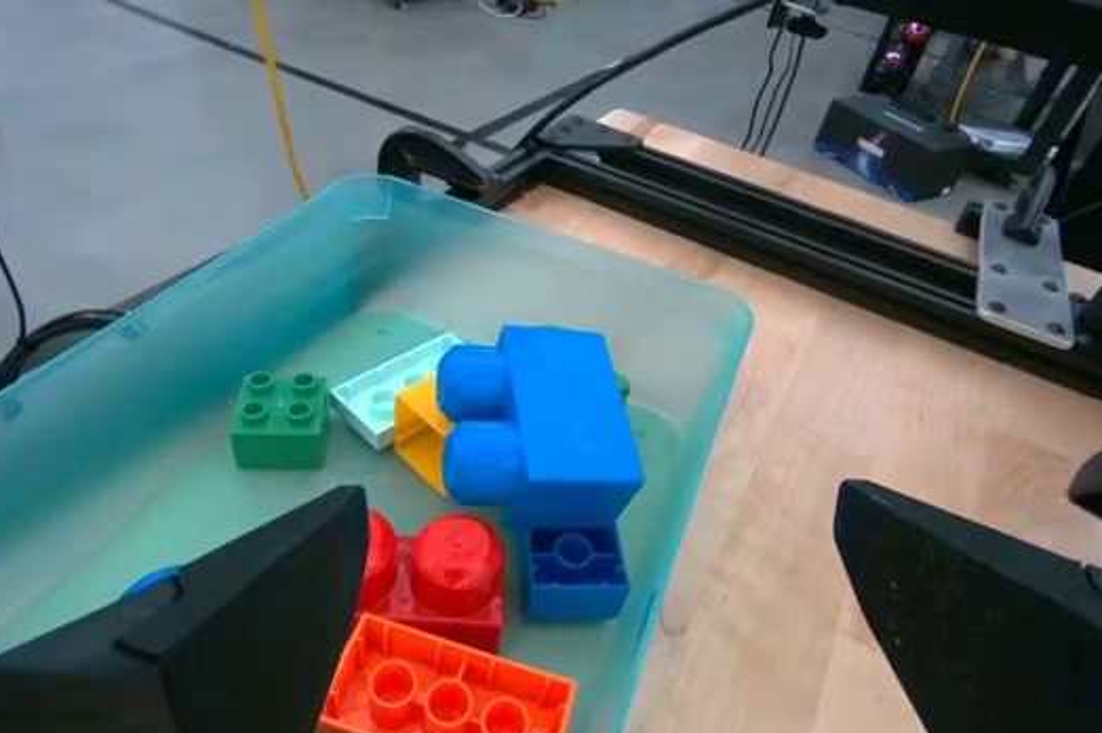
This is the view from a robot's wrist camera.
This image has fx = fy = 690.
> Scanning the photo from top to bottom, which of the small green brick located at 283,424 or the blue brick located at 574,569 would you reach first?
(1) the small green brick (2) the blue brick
1
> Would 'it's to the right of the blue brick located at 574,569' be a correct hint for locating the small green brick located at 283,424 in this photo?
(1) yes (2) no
2
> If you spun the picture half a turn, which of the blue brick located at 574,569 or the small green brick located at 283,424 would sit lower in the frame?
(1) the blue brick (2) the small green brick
2
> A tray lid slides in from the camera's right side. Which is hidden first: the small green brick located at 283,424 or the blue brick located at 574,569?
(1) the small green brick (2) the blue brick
2
